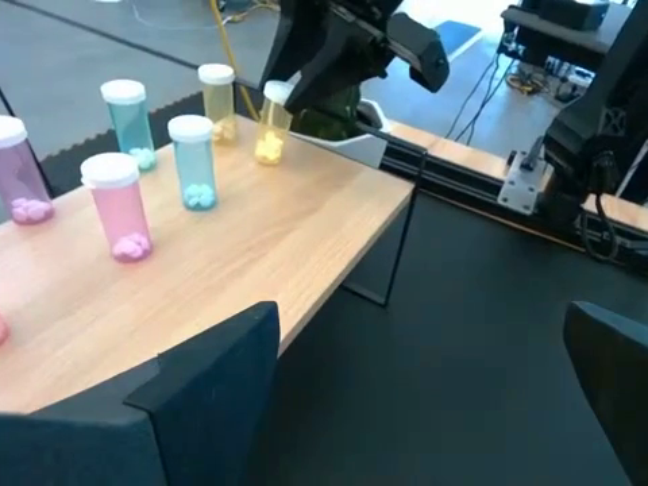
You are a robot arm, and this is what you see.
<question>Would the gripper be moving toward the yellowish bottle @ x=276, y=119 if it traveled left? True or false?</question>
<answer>True.</answer>
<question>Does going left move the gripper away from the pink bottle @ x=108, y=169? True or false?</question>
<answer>False.</answer>
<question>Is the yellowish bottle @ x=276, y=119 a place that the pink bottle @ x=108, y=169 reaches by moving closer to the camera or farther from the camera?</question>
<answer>Farther.</answer>
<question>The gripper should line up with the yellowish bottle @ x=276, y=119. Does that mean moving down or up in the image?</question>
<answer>Up.</answer>
